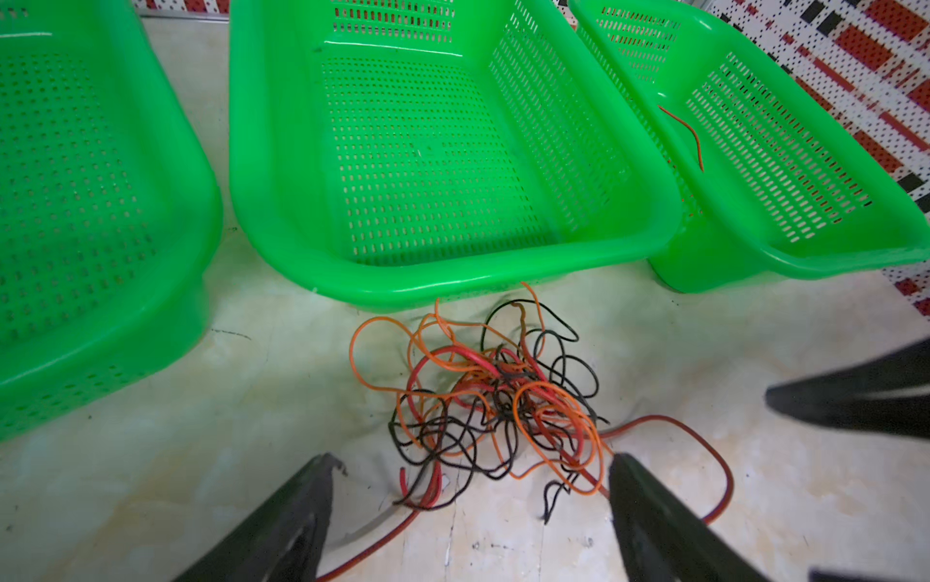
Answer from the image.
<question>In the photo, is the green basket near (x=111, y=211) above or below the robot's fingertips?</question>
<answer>above</answer>
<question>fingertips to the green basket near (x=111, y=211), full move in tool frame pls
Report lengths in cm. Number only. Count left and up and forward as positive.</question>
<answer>24.0, 3.2, 15.4</answer>
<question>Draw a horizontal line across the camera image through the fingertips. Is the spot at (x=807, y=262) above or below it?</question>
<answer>above</answer>
